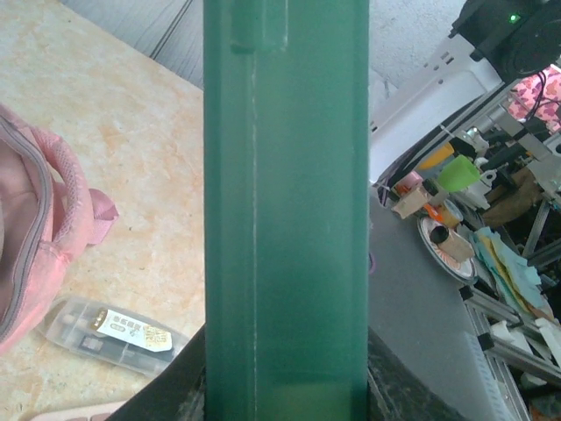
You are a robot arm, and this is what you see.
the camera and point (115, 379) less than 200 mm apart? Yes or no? No
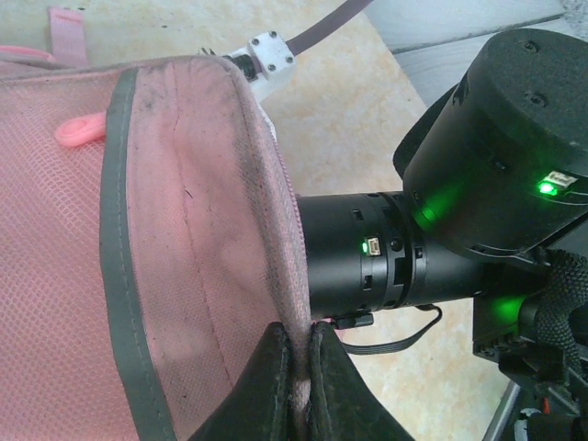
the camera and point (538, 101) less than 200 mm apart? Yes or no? Yes
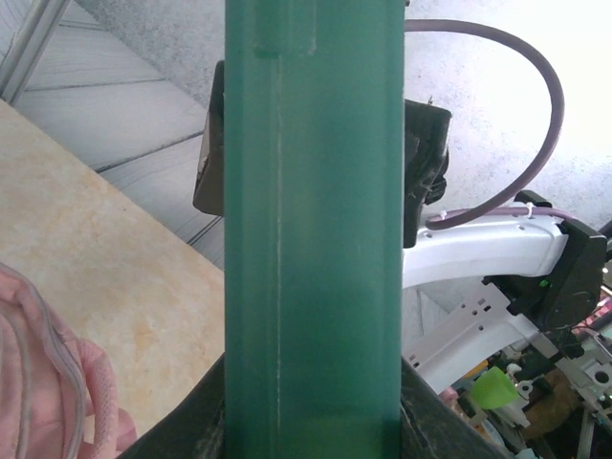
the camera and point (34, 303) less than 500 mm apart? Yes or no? Yes
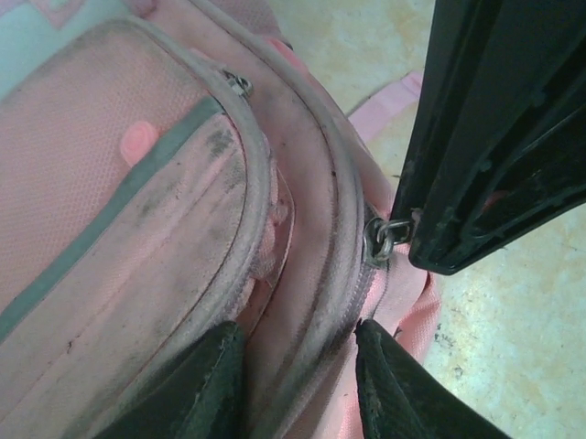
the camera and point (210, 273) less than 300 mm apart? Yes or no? Yes
